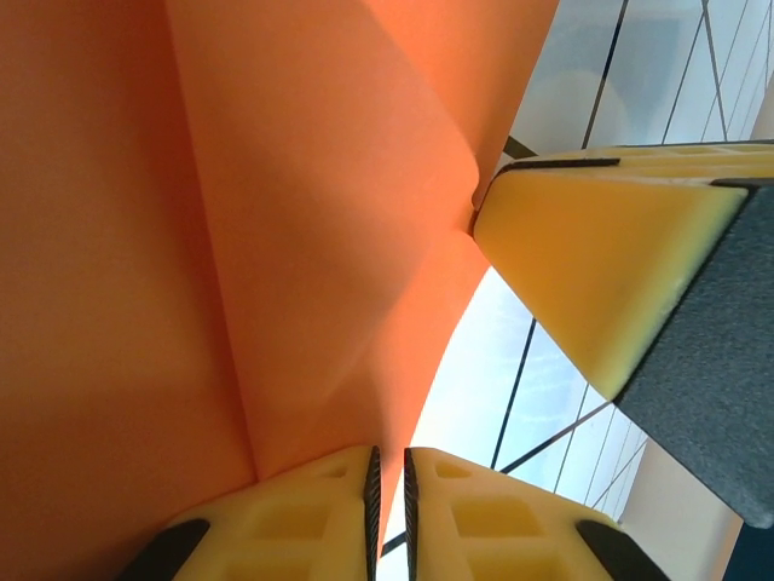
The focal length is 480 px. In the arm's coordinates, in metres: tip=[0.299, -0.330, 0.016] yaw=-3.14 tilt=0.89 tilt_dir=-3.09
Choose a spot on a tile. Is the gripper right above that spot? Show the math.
Tile: at (659, 29)
Spot straight below the gripper: (372, 456)
Gap right in the picture ≈ 0.157 m
Gap up in the picture ≈ 0.086 m
Picture right, in the arm's axes = (cos(yaw), sin(yaw)) = (cos(-3.14), sin(-3.14)) = (-1.000, -0.002)
Picture up, in the arm's axes = (-sin(yaw), cos(yaw)) = (0.002, -1.000)
Move = gap right × picture right + gap up × picture up = 0.157 × (-1.000, -0.002) + 0.086 × (0.002, -1.000) = (-0.157, -0.086) m
New position = tip + move = (0.299, -0.330) + (-0.157, -0.086) = (0.142, -0.416) m
Distance to move = √((-0.157)² + (-0.086)²) = 0.179 m
Lined up (within 0.02 m)? 0.179 ≥ 0.02, so no
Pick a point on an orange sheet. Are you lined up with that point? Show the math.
Orange sheet: at (240, 266)
Spot straight below the gripper: (372, 456)
Gap right in the picture ≈ -0.024 m
Gap up in the picture ≈ 0.047 m
Picture right, in the arm's axes = (cos(yaw), sin(yaw)) = (cos(-3.14), sin(-3.14)) = (-1.000, -0.002)
Picture up, in the arm's axes = (-sin(yaw), cos(yaw)) = (0.002, -1.000)
Move = gap right × picture right + gap up × picture up = -0.024 × (-1.000, -0.002) + 0.047 × (0.002, -1.000) = (0.024, -0.047) m
New position = tip + move = (0.299, -0.330) + (0.024, -0.047) = (0.323, -0.377) m
Distance to move = √(0.024² + (-0.047)²) = 0.053 m
Lined up (within 0.02 m)? 0.053 ≥ 0.02, so no
